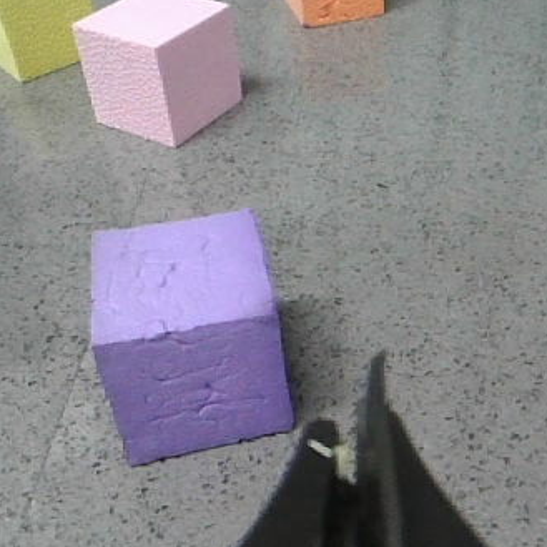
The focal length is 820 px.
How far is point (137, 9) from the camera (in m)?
0.45
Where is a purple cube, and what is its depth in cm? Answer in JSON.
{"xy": [187, 331], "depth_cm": 25.7}
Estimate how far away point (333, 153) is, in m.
0.44
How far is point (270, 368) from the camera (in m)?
0.27
